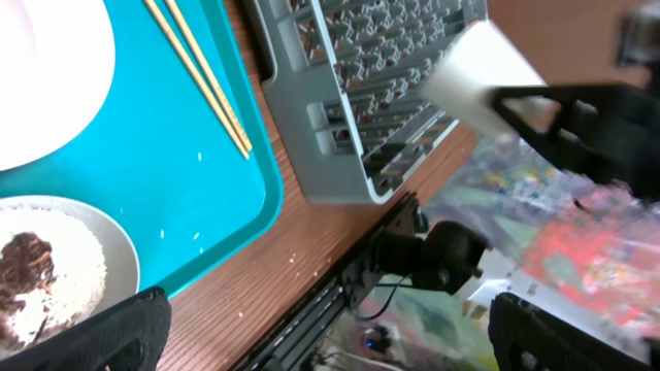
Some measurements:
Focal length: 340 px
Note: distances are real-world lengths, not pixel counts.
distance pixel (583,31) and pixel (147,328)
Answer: 0.878 metres
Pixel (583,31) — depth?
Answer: 0.669 metres
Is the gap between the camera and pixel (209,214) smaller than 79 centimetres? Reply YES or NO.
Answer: YES
